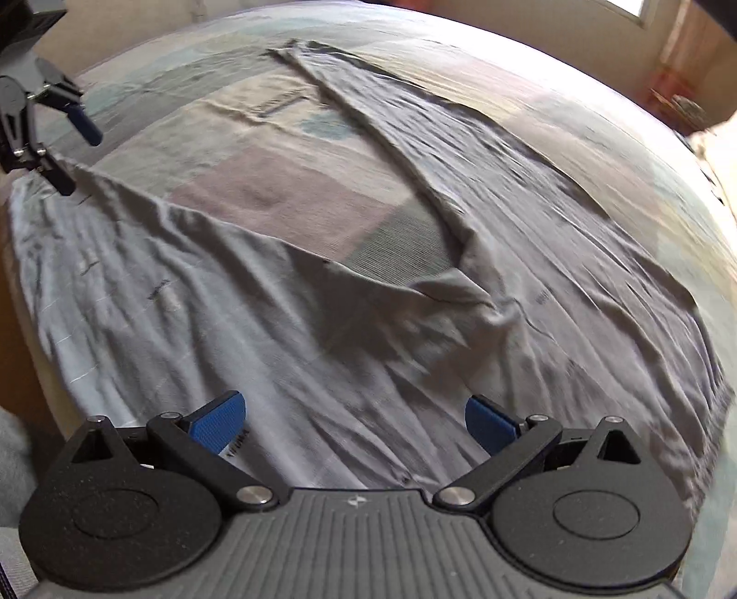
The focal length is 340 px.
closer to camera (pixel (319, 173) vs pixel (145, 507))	Pixel (145, 507).
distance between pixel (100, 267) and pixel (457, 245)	28.0 cm.
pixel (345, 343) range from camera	19.4 cm.
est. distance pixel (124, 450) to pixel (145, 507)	2.3 cm.
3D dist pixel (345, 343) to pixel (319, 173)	16.7 cm.
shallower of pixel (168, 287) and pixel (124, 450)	Pixel (124, 450).
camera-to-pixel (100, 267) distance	21.9 cm.
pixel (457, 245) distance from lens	24.3 cm.
